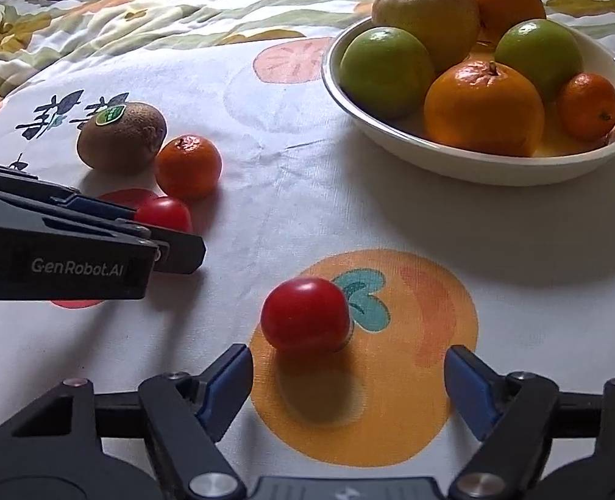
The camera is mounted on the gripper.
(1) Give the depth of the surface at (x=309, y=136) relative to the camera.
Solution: 10.4 inches
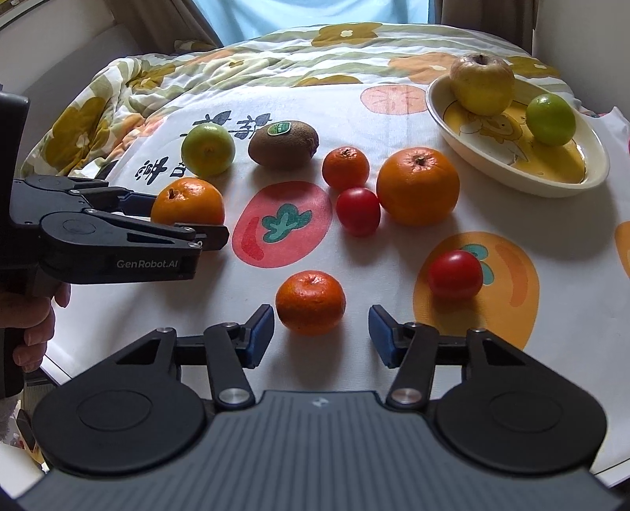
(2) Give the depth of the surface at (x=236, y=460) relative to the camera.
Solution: 1.5 inches
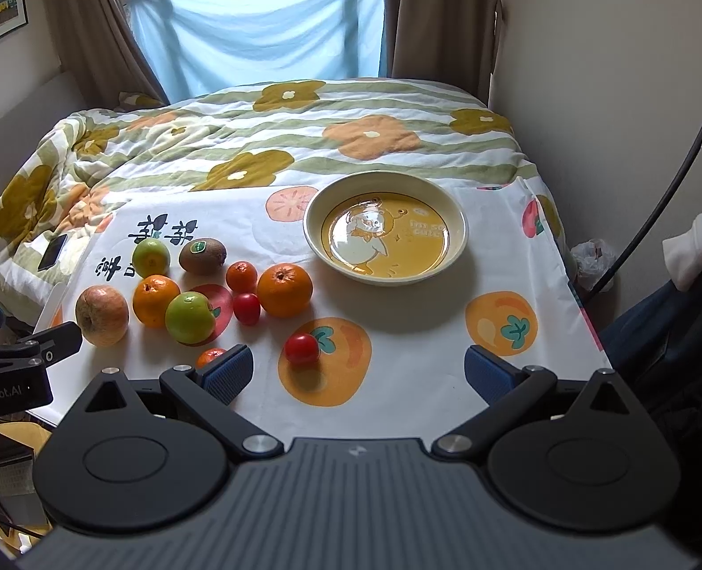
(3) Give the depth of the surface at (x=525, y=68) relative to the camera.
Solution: 36.9 inches
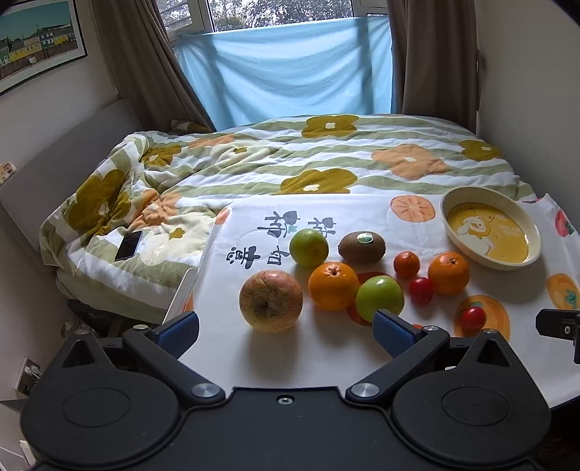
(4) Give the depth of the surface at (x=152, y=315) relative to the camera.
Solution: 27.2 inches
